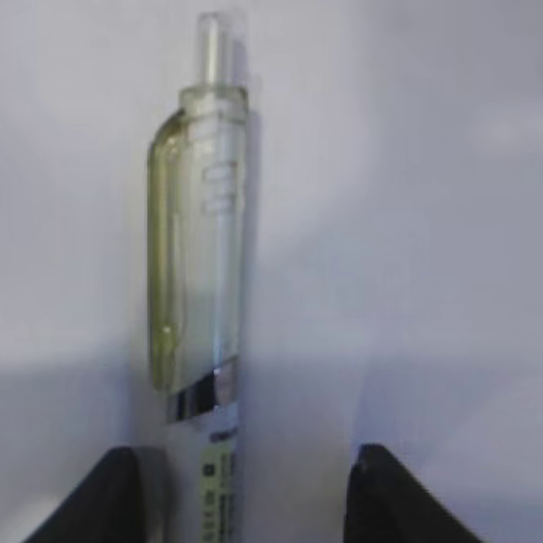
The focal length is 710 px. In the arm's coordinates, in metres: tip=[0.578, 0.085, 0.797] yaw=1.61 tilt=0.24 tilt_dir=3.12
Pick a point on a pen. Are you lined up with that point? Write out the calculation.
Pen: pixel (200, 363)
Where the gripper would land: (241, 467)
Gap right in the image ≈ -0.006 m
Gap up in the image ≈ 0.019 m
Image right, in the arm's axes = (cos(yaw), sin(yaw)) = (cos(1.61), sin(1.61)) = (-0.039, 0.999)
Image up, in the arm's axes = (-sin(yaw), cos(yaw)) = (-0.999, -0.039)
Move = gap right · image right + gap up · image up = -0.006 · (-0.039, 0.999) + 0.019 · (-0.999, -0.039) = (-0.019, -0.007) m
Target = tip + move = (0.578, 0.085) + (-0.019, -0.007) = (0.559, 0.078) m
Distance to move = √((-0.019)² + (-0.007)²) = 0.02025 m
Lined up (within 0.02 m)? 0.02025 ≥ 0.02, so no
